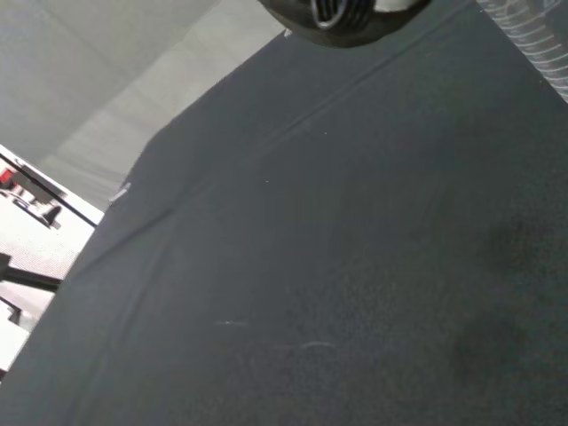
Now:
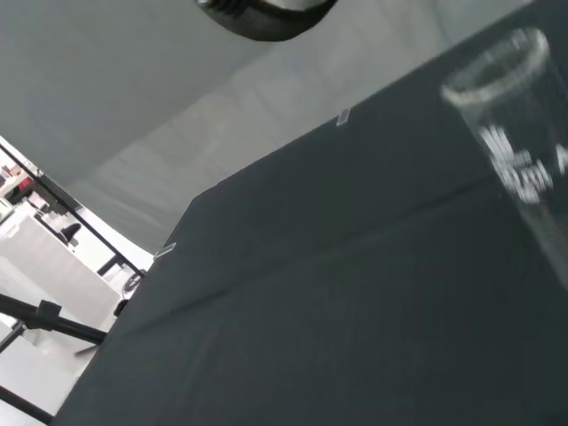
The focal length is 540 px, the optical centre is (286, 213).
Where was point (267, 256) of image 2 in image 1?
[214, 170]
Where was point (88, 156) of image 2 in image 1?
[53, 130]
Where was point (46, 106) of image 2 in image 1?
[2, 80]
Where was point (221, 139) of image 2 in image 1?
[187, 97]
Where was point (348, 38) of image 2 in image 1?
out of view
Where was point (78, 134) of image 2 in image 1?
[40, 107]
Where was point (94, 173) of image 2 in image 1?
[62, 147]
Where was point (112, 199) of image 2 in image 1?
[84, 172]
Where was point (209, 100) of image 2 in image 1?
[169, 56]
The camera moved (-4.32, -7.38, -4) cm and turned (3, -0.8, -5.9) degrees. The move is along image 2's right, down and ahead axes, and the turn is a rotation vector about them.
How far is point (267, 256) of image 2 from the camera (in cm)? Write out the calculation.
Match in image 1: (214, 170)
Lens distortion: small
With the camera's turn undone = (214, 170) rotated by (-3, 0.8, 5.9) degrees = (225, 192)
Parallax in y = 192 - 256 = -64 px
Pixels from centre = 192 - 213 = -21 px
Depth = (focal length * move down - pixels from centre * move ahead) / parallax = (540 * (-7.38) - (-21) * (-4)) / (-64) = (-3985.2 - 84) / (-64) = -4069.2 / (-64) = 63.6 cm
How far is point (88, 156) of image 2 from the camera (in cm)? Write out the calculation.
Match in image 1: (53, 130)
Lens distortion: small
With the camera's turn undone = (53, 130) rotated by (-3, 0.8, 5.9) degrees = (72, 136)
Parallax in y = 136 - 156 = -20 px
Pixels from centre = 136 - 213 = -77 px
Depth = (focal length * move down - pixels from centre * move ahead) / parallax = (540 * (-7.38) - (-77) * (-4)) / (-20) = (-3985.2 - 308) / (-20) = -4293.2 / (-20) = 214.7 cm
